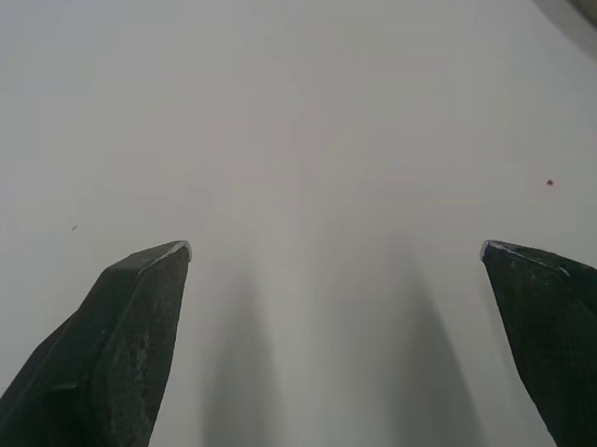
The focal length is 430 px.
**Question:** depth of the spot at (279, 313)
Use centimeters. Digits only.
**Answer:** 12

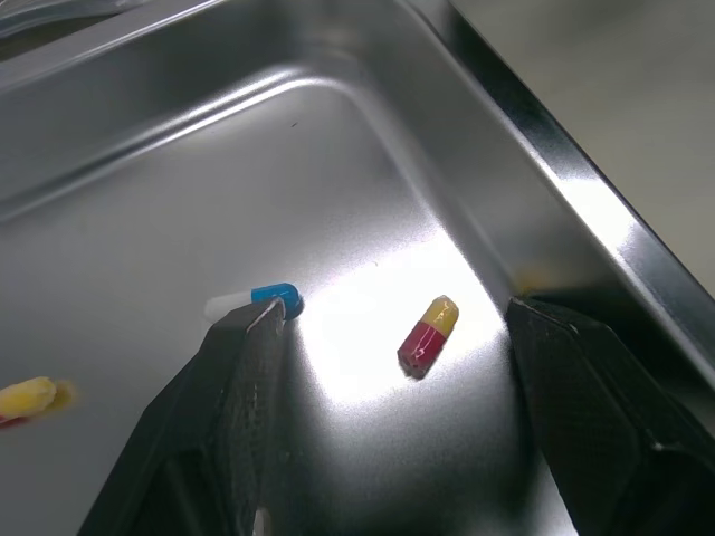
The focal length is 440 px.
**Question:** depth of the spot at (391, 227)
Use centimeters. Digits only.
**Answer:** 11

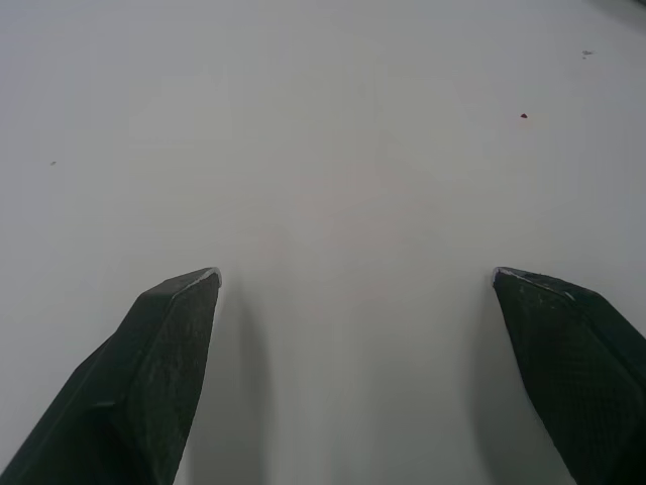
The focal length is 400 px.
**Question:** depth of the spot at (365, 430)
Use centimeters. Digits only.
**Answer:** 9

